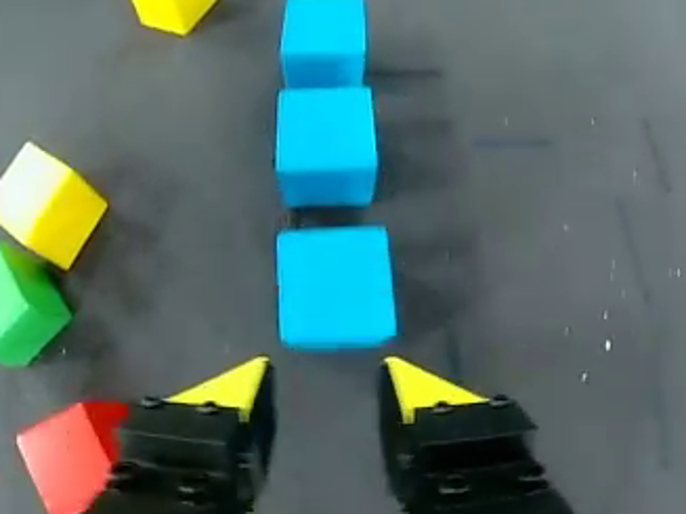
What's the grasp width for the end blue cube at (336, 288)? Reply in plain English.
3.0 cm or so.
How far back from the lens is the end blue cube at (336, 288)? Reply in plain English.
About 11.4 cm from the camera.
